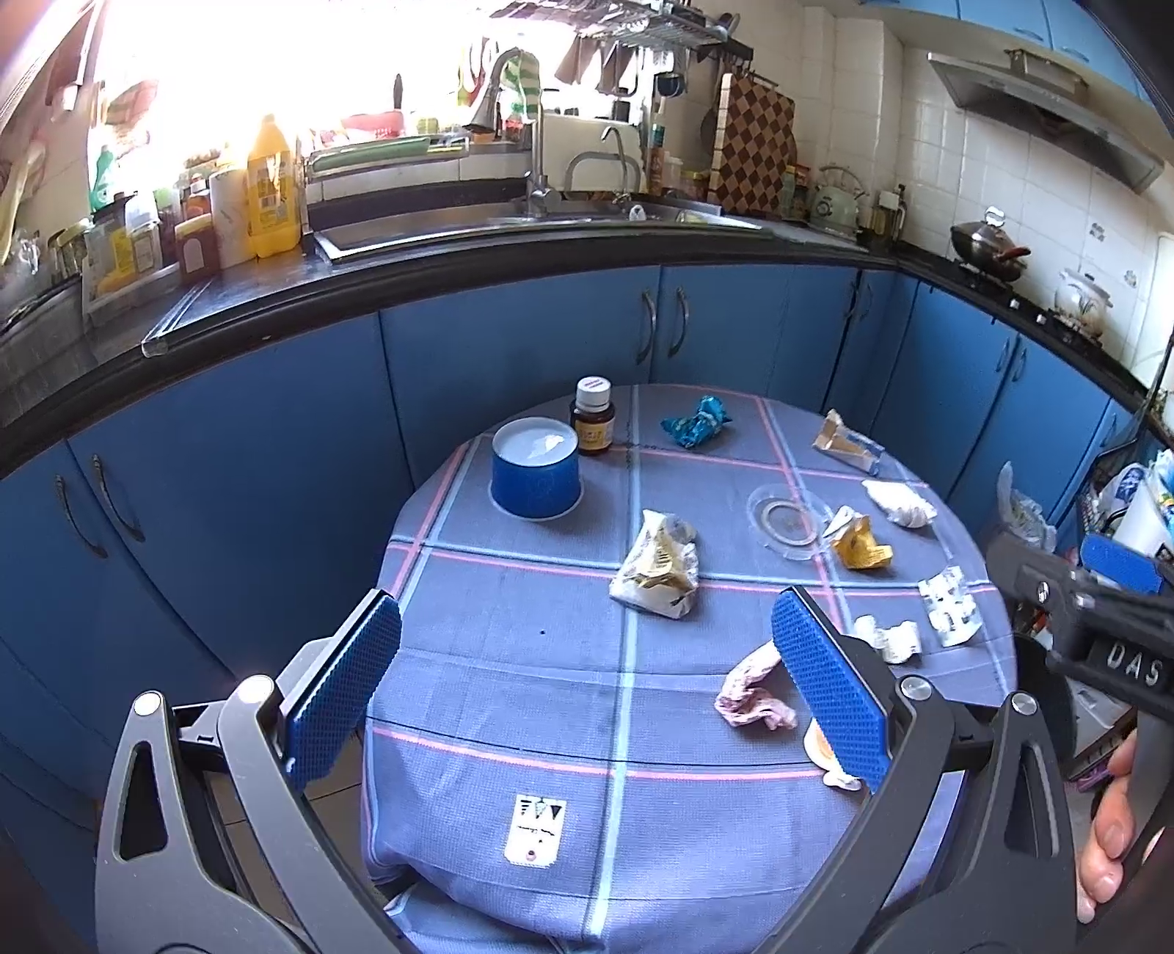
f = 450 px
the brown pill bottle located at (593, 412) long side (meters)	0.075
farther one between the blue paper cup located at (536, 452) and the brown pill bottle located at (593, 412)	brown pill bottle
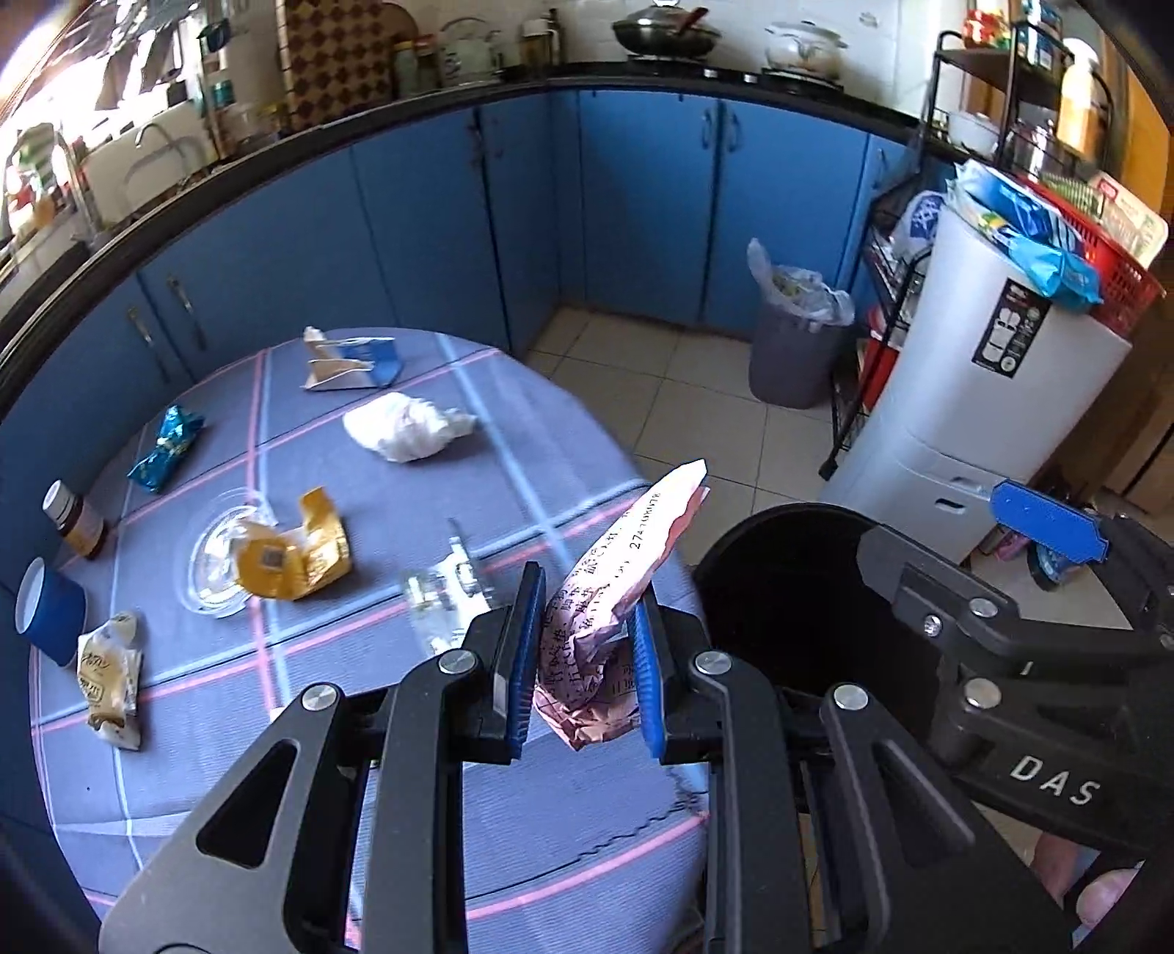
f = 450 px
farther one between the white tissue located at (405, 428) and the yellow wrapper located at (291, 564)	white tissue
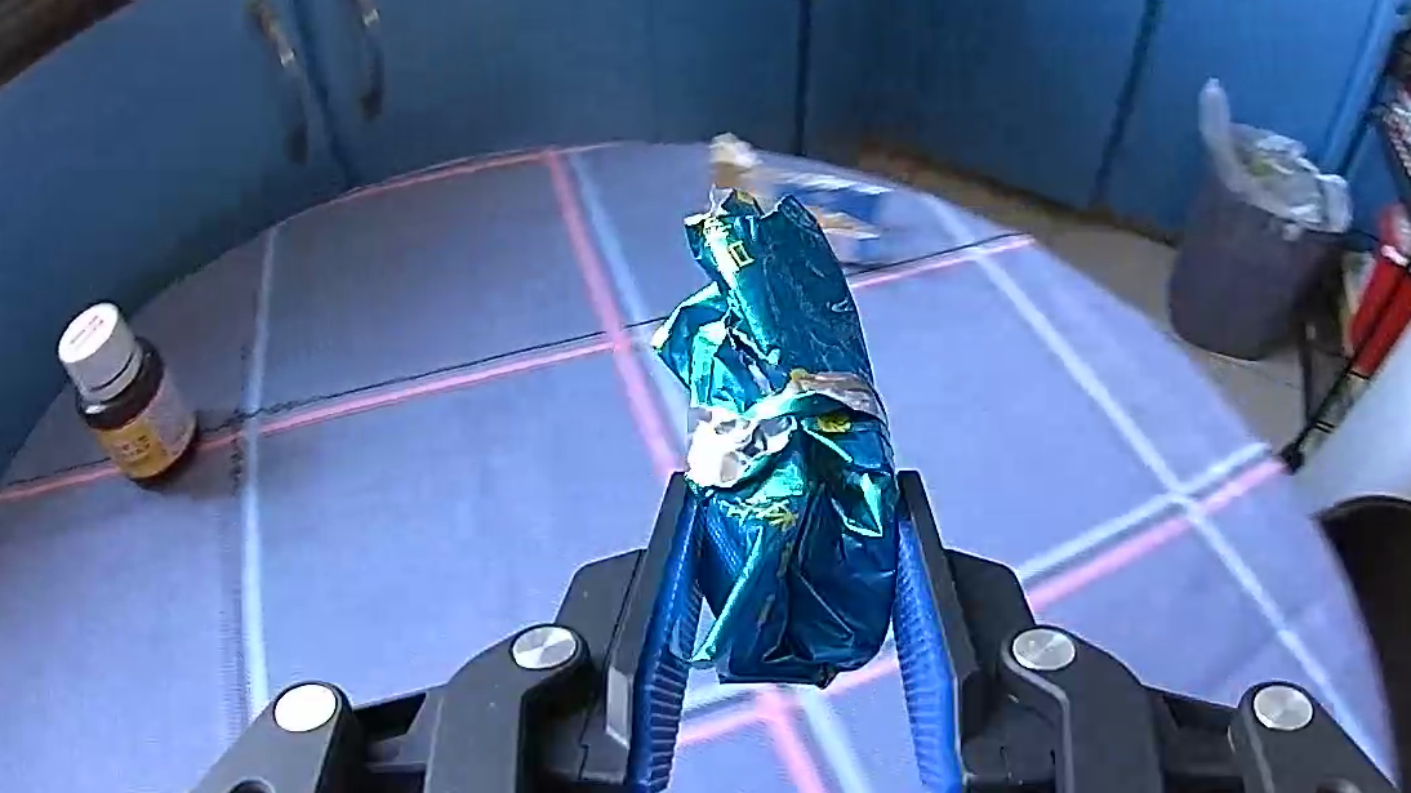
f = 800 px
farther one between the teal foil wrapper located at (793, 472) and the bottle located at (127, 396)	bottle
